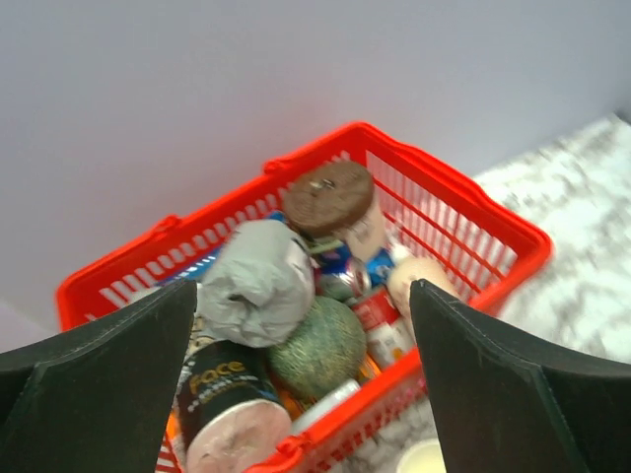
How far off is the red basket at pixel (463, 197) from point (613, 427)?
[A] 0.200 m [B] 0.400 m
[B]
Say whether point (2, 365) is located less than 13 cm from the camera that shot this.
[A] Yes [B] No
[A]
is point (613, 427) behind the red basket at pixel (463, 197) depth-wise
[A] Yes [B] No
[B]
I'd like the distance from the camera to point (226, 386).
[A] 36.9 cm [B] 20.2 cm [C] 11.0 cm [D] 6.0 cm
[A]
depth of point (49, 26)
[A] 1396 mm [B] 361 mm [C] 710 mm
[B]
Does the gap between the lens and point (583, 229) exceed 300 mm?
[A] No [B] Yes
[B]
